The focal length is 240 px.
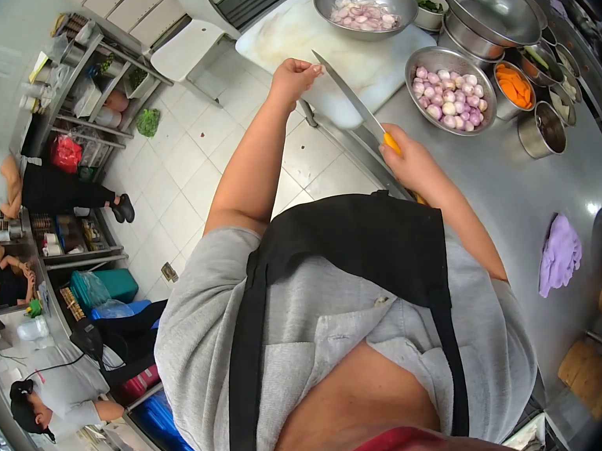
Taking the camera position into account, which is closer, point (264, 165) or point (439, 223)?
point (439, 223)

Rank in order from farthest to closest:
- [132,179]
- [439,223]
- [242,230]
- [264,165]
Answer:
[132,179], [264,165], [242,230], [439,223]

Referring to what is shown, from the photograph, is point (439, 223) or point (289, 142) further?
point (289, 142)

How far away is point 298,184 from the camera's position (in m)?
1.313

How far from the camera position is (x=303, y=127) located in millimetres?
1267

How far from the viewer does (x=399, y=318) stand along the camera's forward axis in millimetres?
178

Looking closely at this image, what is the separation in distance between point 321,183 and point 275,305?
1.164m

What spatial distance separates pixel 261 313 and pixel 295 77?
37.5 centimetres

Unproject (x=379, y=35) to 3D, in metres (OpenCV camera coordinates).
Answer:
(0.179, -0.408, 0.386)

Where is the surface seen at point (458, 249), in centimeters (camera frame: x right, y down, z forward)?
(16.7, 2.7, 21.7)

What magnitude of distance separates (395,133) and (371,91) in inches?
6.36

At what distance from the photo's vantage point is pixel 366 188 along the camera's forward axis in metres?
1.228

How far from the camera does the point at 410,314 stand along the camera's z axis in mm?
177

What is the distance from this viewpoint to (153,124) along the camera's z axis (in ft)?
4.782

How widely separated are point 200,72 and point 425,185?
1811 millimetres

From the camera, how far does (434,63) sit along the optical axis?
363mm

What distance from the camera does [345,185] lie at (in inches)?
50.26

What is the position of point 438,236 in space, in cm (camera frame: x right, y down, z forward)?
(14.4, 1.2, 22.5)

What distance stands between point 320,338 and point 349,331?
0.020 meters

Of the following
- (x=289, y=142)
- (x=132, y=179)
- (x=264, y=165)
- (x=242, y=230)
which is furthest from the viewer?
(x=132, y=179)

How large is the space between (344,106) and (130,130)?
208.9 cm

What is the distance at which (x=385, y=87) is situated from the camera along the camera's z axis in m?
0.423

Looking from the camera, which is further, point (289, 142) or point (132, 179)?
point (132, 179)
